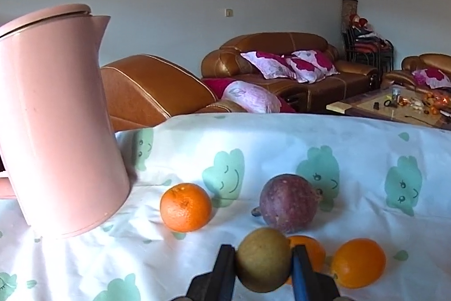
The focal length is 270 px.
Suppose the mandarin at (x=185, y=206) and the purple passion fruit at (x=289, y=202) swapped spots. In the image, which side of the purple passion fruit at (x=289, y=202) would the mandarin at (x=185, y=206) then be on: left or right?
Options: left | right
Answer:
right
Which way should the wrist shift in the image, right or left, to go from hovering above the tall pink kettle to hovering above the mandarin at (x=185, y=206)?
Options: left | right
Answer:
right
If the photo were rotated 180 degrees, would the tall pink kettle be to the left or right of the purple passion fruit at (x=289, y=202)?
Options: right | left
Answer:
right
Which statement about distance from the camera is false: the tall pink kettle is nearer or the small greenish-brown fruit at (x=264, y=265) is nearer?
Options: the tall pink kettle is nearer | the small greenish-brown fruit is nearer
Answer:
the tall pink kettle is nearer
Sorting objects by depth in ascending order, with depth measured from the camera, which comes last, the tall pink kettle or the small greenish-brown fruit at (x=264, y=265)?
Options: the small greenish-brown fruit | the tall pink kettle
Answer:
the tall pink kettle
